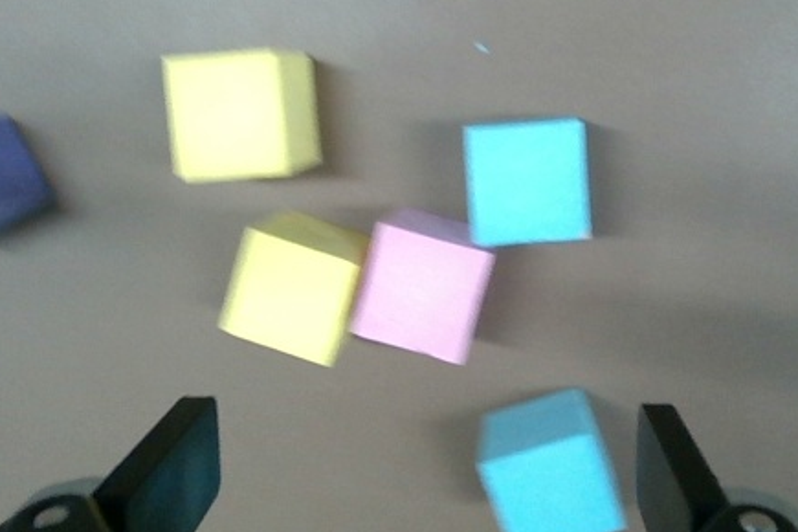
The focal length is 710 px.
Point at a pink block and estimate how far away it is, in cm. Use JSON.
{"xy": [424, 274], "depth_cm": 37.4}
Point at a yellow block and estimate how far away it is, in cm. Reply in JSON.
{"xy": [241, 107], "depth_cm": 37.0}
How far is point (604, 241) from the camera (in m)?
0.43
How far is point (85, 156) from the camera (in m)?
0.44
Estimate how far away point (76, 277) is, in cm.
45.3
